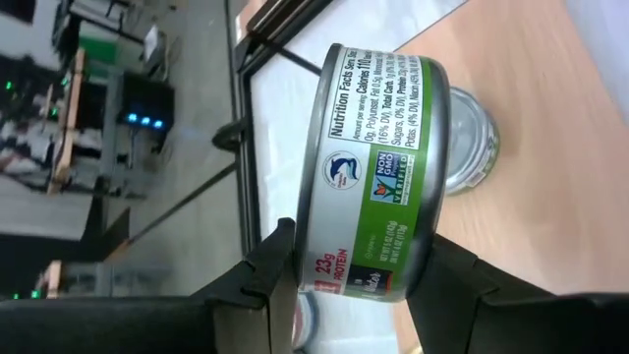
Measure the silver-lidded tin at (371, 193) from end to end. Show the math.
Real size ≈ 7.0 cm
Edge pixels: (357, 296), (391, 53)
Apparent size = √((391 - 357)² + (296 - 53)²) = 245 px
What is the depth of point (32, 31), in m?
3.823
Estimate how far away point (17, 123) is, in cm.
343.4
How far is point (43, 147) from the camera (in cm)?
356.3
